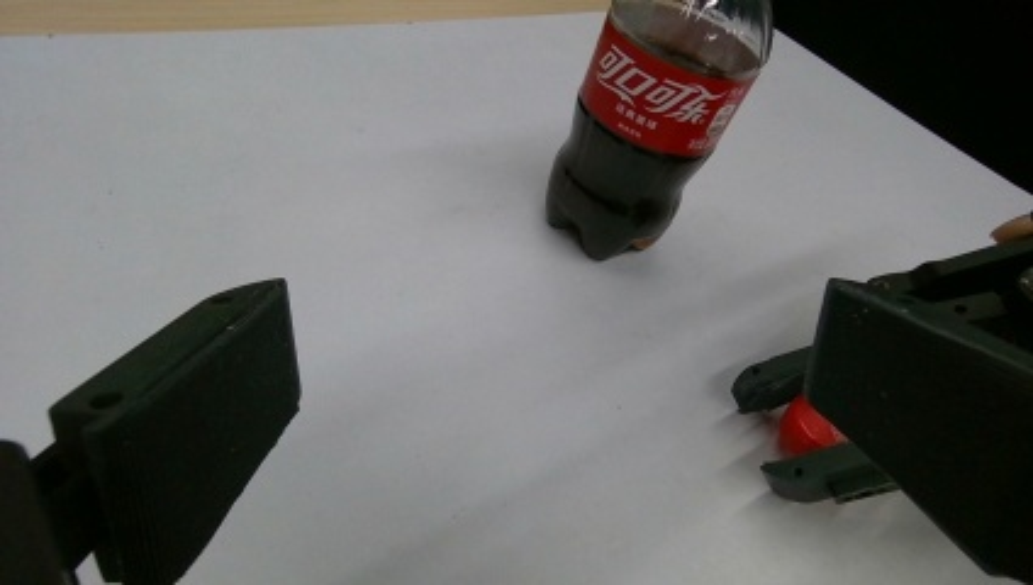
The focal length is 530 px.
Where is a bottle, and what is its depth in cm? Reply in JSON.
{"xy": [683, 49], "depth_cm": 18.1}
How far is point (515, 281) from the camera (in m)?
0.233
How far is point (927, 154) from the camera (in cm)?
42.7
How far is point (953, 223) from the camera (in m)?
0.363
